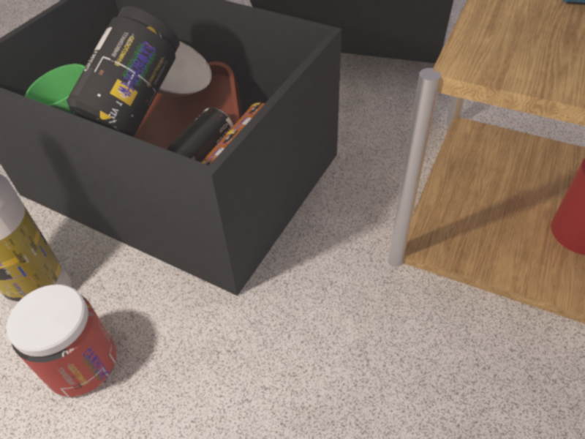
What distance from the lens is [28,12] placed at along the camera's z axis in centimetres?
119.6

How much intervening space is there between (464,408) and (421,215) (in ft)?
0.874

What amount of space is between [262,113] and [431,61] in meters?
0.550

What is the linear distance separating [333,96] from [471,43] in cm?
25.4

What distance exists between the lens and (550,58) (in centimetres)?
50.3

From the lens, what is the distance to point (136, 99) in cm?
62.5

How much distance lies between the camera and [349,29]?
0.955m

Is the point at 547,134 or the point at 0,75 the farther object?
the point at 547,134

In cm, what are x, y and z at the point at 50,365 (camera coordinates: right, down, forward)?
(-24.7, 14.9, 54.4)

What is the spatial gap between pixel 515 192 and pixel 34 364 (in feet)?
2.145

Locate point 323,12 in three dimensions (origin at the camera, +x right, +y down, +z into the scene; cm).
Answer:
(5.4, -35.7, 91.6)

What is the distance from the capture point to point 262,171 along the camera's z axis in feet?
2.046

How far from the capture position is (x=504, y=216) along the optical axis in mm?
736

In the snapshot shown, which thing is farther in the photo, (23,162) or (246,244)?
(23,162)

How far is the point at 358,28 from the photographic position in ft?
3.097

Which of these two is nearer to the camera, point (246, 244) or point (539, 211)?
point (246, 244)

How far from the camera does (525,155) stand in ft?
2.669

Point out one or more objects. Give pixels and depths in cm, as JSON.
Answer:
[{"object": "jar", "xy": [125, 71], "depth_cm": 61.2}]
